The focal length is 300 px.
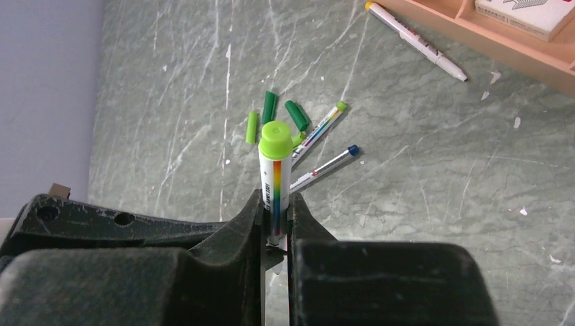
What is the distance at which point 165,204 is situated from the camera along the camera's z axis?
0.508m

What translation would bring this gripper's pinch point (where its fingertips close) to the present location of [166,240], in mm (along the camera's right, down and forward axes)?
(-58, 21, -1)

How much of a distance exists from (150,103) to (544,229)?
0.604 m

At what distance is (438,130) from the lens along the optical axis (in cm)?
25.7

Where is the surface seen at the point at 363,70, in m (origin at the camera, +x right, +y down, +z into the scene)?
(0.073, -0.095, 0.305)

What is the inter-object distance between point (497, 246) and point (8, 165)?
86.3 centimetres

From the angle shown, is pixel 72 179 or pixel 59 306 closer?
pixel 59 306

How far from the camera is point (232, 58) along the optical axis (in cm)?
43.1

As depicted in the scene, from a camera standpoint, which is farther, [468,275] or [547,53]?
[547,53]

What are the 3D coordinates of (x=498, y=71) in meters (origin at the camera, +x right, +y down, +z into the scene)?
(0.165, -0.072, 0.234)

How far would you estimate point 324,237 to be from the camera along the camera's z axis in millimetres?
85

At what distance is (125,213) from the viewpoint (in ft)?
0.511

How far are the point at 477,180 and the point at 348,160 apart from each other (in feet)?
0.382

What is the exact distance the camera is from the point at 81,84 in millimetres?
732

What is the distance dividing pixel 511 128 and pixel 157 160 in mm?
518

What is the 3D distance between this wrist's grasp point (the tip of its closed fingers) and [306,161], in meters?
0.191

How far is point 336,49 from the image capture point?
12.86 inches

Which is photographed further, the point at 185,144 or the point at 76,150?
the point at 76,150

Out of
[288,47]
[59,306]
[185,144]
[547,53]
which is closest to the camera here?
[59,306]

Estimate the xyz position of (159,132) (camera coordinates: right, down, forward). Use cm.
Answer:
(-24.7, -5.3, 54.0)

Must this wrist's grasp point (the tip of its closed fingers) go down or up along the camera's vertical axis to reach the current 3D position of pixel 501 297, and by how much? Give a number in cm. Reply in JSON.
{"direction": "down", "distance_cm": 8.4}

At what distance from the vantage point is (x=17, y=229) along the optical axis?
13.3 centimetres

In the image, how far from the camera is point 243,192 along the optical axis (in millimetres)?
396

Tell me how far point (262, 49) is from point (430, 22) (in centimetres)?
21.8

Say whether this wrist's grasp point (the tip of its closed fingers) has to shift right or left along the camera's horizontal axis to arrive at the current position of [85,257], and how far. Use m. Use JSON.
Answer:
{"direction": "left", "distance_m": 0.018}

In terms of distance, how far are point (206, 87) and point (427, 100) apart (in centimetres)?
33.2

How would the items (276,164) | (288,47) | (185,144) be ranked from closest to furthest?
(276,164)
(288,47)
(185,144)
